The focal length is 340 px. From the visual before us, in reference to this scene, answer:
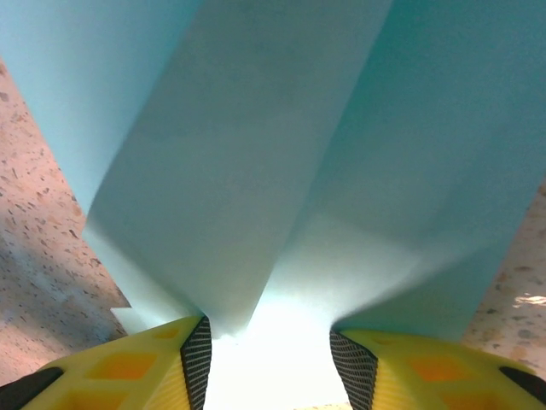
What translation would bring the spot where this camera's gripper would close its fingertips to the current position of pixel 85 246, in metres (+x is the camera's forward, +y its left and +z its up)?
(0.006, 0.058, 0.023)

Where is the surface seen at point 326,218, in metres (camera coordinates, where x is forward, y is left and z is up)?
(0.063, -0.010, -0.002)

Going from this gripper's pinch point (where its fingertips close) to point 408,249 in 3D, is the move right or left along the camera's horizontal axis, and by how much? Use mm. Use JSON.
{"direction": "right", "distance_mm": 23}

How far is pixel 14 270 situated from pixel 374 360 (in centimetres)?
13.6

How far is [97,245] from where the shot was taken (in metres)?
0.096

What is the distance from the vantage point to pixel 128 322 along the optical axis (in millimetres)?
120

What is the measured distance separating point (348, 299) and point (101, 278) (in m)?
0.080

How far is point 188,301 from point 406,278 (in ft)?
0.201

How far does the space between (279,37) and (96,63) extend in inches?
1.40

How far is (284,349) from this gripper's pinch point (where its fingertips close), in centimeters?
0.6

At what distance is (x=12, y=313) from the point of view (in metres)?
0.158

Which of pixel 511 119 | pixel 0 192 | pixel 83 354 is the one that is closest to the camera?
pixel 511 119

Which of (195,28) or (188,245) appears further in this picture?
(188,245)

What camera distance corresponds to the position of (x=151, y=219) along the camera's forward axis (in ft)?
0.267

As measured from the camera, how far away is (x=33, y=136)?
3.07 inches

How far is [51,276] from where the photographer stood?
4.70 inches

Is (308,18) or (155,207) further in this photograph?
(155,207)

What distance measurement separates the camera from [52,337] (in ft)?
0.523

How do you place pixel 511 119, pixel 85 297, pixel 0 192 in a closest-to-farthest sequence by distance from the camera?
pixel 511 119, pixel 0 192, pixel 85 297

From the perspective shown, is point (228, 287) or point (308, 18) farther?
point (228, 287)

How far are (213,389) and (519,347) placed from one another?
104 millimetres

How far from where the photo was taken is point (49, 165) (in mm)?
82

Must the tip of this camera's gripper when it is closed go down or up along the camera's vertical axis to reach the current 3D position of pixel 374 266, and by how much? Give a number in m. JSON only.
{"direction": "up", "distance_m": 0.023}

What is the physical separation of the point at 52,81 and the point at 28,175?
3.4 centimetres

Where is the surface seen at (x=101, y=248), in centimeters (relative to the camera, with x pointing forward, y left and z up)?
(9.7, 5.0, -1.2)

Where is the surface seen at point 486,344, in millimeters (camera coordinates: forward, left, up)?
(69, -44, -28)

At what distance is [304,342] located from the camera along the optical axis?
0.089 metres
